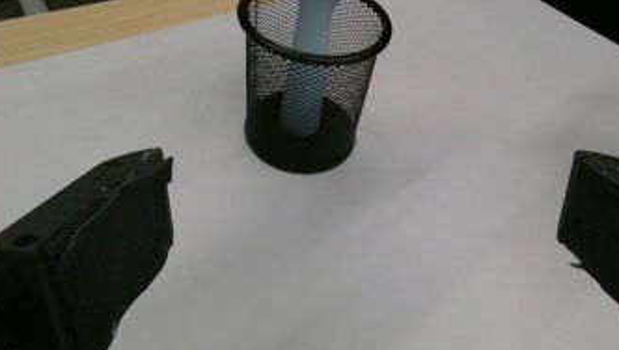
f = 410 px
(1) is the camera less than 5 inches away from the brush handle at pixel (x=316, y=32)
Solution: No.
(2) Find the real distance, not the image one, between the brush handle at pixel (x=316, y=32) and the cup at pixel (x=317, y=95). Answer in inches.
Solution: ~1.5 inches.
(3) Measure the straight-line distance from the spot at pixel (x=25, y=0) to the spot at pixel (x=129, y=349). Answer in inches.
Solution: ~62.3 inches.
(4) Could you estimate how far the spot at pixel (x=427, y=181) is from the camera in inches?
Solution: ~11.5 inches.
(5) Say the depth of the cup at pixel (x=317, y=95). Answer in inches.
Solution: ~9.1 inches.
(6) The spot at pixel (x=536, y=226) is how far from the camera in inches?
Solution: ~11.0 inches.
